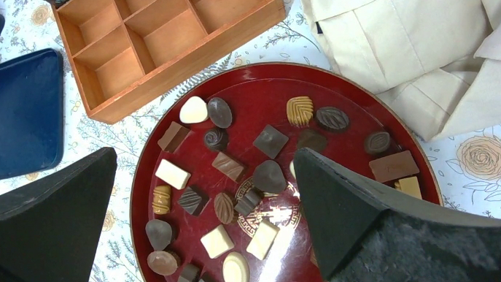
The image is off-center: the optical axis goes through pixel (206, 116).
Input: camera frame is x right, y up, z backward. where is the blue lid, in inches?
Output: (-11.6, 0.1, -19.0)
